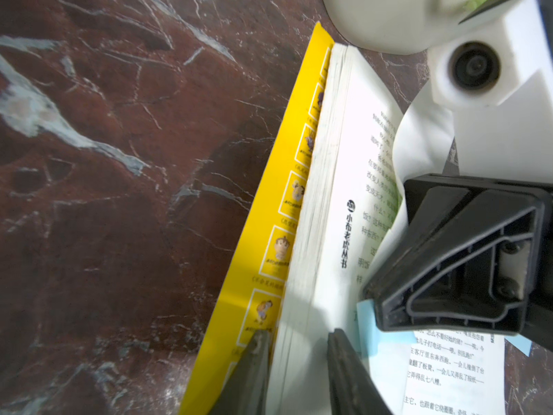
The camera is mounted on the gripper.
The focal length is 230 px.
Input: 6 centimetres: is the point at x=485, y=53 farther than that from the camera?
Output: yes
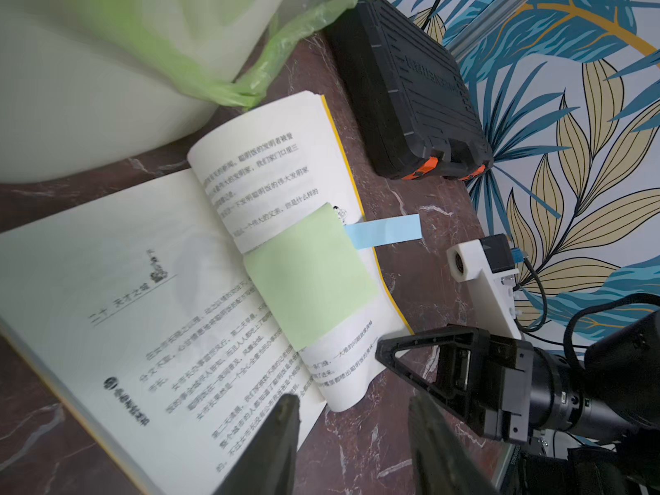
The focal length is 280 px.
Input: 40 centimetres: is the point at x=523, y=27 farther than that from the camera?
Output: yes
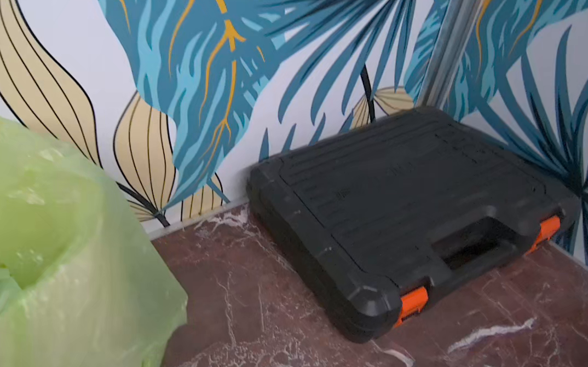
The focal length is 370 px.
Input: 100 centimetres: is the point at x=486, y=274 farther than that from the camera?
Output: no
